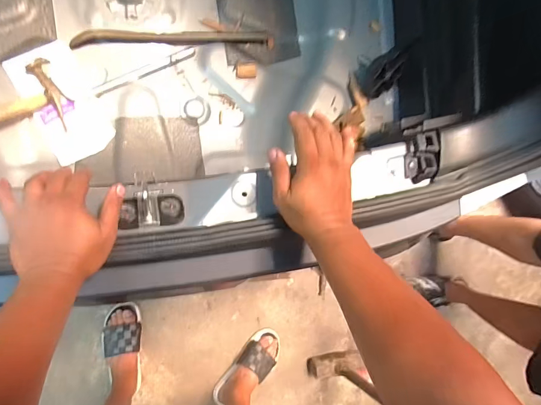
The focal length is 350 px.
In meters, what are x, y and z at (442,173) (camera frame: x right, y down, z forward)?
(0.250, -0.040, 0.570)

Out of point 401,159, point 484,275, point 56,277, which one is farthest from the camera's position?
point 484,275

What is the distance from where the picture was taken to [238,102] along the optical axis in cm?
70.4

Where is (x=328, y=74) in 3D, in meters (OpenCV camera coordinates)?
(0.102, -0.235, 0.695)

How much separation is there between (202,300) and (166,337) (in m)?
0.160

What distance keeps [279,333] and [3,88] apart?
98.7 cm

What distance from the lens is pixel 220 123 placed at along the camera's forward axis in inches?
27.45

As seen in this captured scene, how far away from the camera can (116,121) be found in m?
0.627

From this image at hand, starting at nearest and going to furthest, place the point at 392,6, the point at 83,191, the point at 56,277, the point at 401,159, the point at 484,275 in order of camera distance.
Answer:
1. the point at 56,277
2. the point at 83,191
3. the point at 401,159
4. the point at 392,6
5. the point at 484,275

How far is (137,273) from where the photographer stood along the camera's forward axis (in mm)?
460

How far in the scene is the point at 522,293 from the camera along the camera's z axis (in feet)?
4.641

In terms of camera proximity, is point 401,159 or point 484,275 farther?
point 484,275

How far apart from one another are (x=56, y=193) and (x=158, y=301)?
0.735 meters

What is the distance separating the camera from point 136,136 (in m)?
0.635

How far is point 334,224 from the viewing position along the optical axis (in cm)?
44.9

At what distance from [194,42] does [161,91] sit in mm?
115

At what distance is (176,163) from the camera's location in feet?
2.141

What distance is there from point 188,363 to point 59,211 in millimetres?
864

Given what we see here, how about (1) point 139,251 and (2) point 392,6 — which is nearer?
(1) point 139,251

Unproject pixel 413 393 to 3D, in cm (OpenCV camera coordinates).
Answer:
(13.1, 17.9, 33.5)

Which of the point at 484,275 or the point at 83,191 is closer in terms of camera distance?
the point at 83,191

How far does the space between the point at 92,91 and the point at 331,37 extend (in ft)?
1.481

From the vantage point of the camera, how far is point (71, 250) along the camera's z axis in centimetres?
35.4
